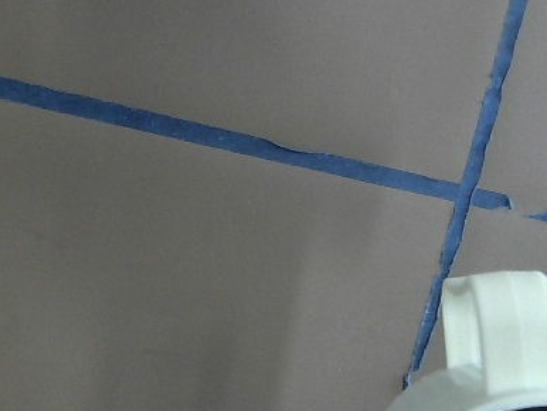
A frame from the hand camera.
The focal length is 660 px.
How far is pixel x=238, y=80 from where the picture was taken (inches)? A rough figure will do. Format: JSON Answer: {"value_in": 13}
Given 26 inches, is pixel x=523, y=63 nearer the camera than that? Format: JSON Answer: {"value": true}
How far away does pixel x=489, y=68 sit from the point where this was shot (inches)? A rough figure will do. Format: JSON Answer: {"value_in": 13}
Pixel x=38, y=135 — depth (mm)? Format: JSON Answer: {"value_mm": 312}
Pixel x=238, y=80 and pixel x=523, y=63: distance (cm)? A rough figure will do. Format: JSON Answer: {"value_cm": 15}
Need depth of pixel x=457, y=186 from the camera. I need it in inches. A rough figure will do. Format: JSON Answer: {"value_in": 14}
